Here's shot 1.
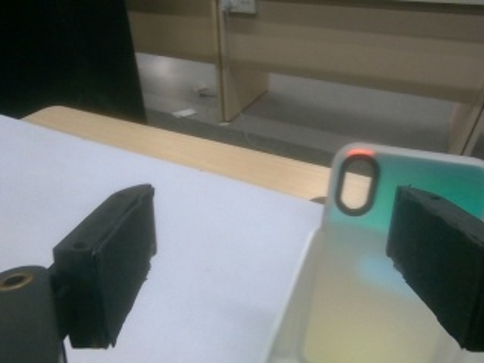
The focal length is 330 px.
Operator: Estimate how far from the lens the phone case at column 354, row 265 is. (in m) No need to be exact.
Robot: The depth is 0.2m.
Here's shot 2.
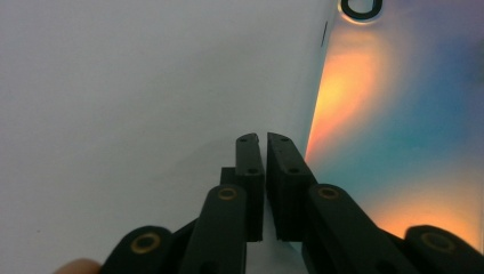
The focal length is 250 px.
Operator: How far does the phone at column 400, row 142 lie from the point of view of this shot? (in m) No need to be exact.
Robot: Looks like 0.1m.
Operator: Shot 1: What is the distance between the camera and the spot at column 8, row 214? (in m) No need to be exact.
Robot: Depth: 0.3m.
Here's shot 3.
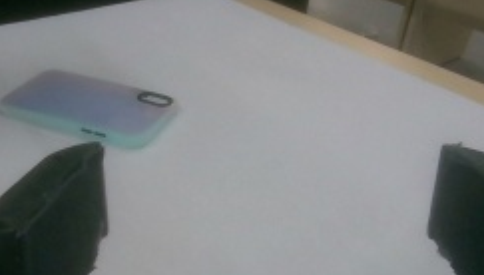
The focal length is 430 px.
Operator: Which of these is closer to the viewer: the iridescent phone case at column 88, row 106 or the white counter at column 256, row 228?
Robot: Closer: the white counter
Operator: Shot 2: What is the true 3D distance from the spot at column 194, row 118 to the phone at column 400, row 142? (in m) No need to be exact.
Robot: About 0.1m, straight-line.
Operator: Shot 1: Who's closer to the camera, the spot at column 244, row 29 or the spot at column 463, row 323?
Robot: The spot at column 463, row 323 is the nearer one.
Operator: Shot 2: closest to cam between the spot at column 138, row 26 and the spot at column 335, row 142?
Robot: The spot at column 335, row 142.
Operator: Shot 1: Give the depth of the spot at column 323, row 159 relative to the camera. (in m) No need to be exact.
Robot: Maybe 1.6m.
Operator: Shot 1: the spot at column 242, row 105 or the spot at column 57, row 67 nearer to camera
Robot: The spot at column 57, row 67 is in front.
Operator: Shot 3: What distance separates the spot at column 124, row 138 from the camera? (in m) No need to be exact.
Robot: The depth is 0.3m.
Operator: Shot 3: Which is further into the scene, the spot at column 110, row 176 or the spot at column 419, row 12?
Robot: That would be the spot at column 419, row 12.
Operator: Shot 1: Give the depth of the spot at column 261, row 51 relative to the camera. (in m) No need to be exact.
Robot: Somewhere near 1.6m.
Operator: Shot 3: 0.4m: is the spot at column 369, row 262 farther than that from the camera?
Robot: no
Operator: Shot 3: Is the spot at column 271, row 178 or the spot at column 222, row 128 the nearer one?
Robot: The spot at column 271, row 178 is nearer.
